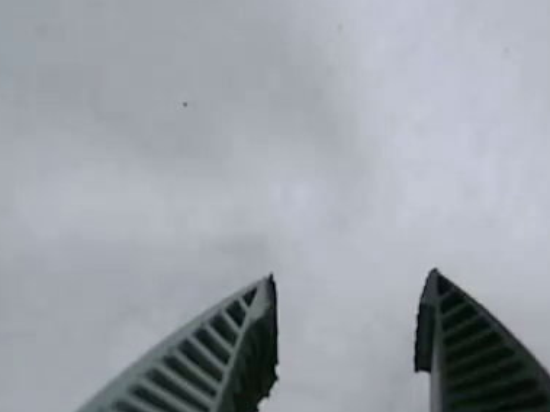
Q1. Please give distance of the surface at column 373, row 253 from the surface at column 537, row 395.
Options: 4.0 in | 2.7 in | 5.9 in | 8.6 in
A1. 2.7 in

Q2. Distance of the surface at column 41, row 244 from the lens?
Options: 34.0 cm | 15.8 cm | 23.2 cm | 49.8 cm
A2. 15.8 cm

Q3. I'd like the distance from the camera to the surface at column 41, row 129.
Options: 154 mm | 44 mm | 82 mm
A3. 154 mm

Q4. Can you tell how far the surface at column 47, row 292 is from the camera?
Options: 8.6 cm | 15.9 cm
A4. 15.9 cm

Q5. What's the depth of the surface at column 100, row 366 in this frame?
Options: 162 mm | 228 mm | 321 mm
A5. 162 mm

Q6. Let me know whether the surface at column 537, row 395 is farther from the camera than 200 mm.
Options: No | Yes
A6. No

